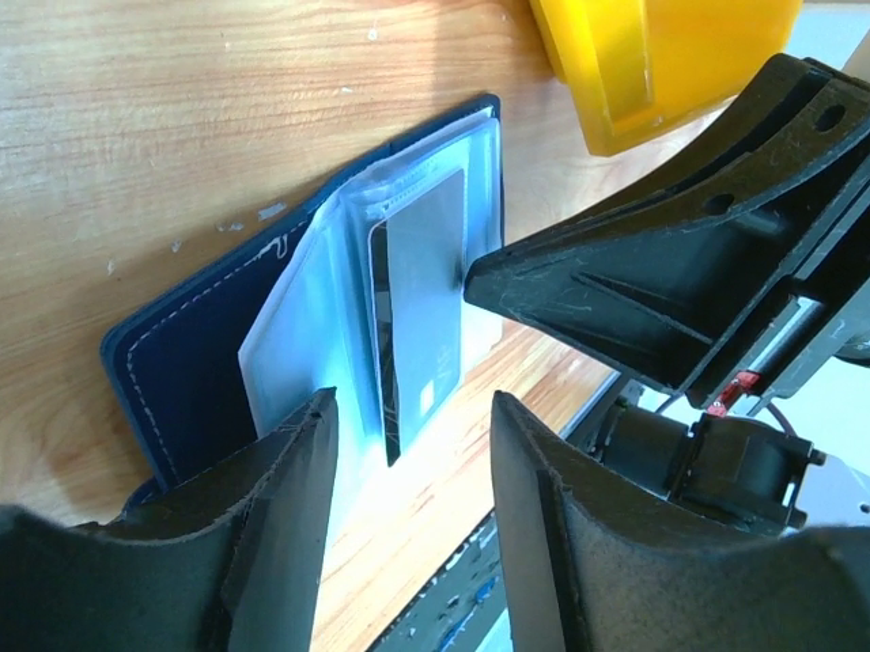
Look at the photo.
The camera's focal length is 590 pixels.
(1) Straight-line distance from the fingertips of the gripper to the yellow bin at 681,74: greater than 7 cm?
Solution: Yes
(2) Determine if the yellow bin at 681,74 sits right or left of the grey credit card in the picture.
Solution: Right
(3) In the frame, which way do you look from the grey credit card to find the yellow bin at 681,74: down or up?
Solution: Up
